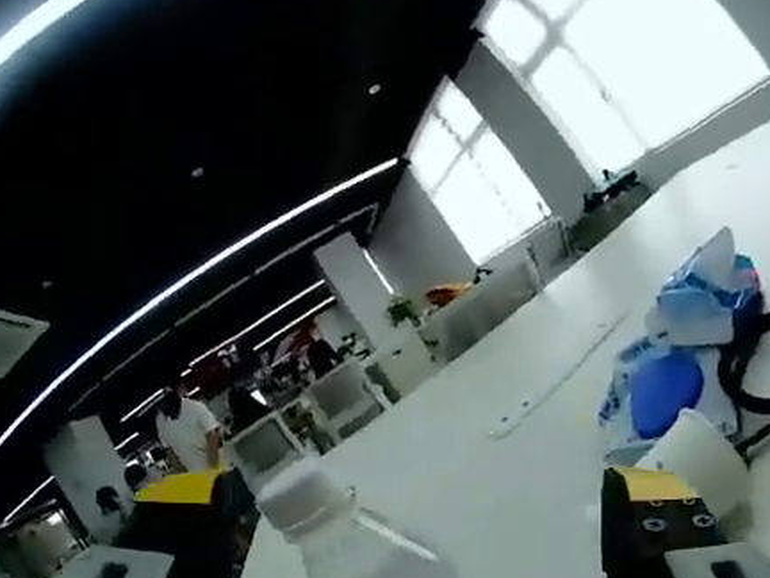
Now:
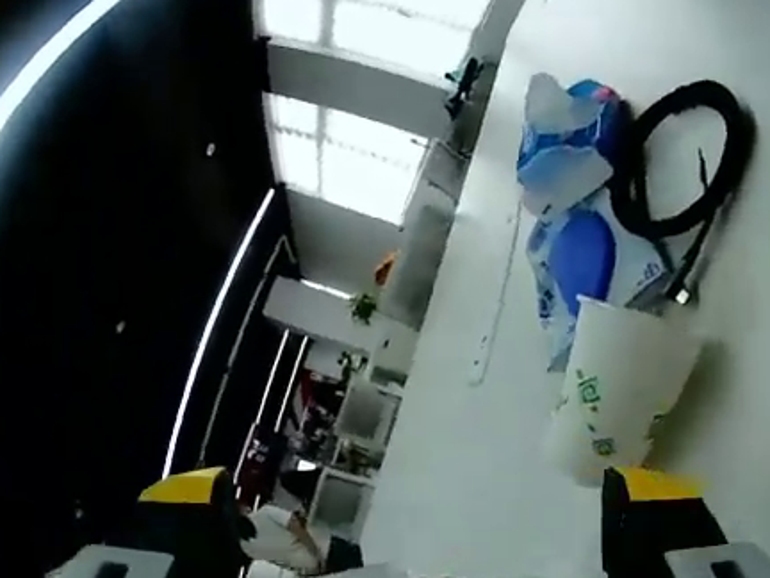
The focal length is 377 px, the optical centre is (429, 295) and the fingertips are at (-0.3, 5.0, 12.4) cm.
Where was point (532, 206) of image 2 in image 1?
[652, 324]
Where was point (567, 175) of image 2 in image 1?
[697, 319]
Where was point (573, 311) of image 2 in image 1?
[636, 426]
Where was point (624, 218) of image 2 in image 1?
[723, 378]
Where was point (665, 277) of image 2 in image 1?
[733, 438]
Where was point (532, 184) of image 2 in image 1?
[666, 308]
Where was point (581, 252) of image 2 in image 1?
[668, 385]
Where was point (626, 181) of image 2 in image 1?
[733, 353]
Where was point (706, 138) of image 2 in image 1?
out of view
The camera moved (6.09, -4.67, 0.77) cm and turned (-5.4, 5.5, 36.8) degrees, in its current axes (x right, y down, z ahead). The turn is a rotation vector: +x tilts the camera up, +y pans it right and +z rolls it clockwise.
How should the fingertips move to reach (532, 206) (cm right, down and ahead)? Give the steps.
Match in image 1: (652, 324)
Lens distortion: too large to triangulate
Estimated depth ≈ 33.1 cm
Right of the camera ≈ 9.4 cm
Down from the camera ≈ -8.2 cm
Offset = (right, down, depth) - fingertips = (9.4, -8.2, 33.1) - (-0.3, 5.0, 12.4) = (9.7, -13.2, 20.7) cm
Between the fingers? no
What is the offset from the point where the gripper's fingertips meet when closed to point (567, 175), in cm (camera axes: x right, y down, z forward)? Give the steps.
Match in image 1: (697, 319)
Lens distortion: too large to triangulate
Estimated depth ≈ 28.7 cm
Right of the camera ≈ 11.5 cm
Down from the camera ≈ -10.0 cm
Offset = (right, down, depth) - fingertips = (11.5, -10.0, 28.7) - (-0.3, 5.0, 12.4) = (11.8, -15.0, 16.3) cm
Between the fingers? no
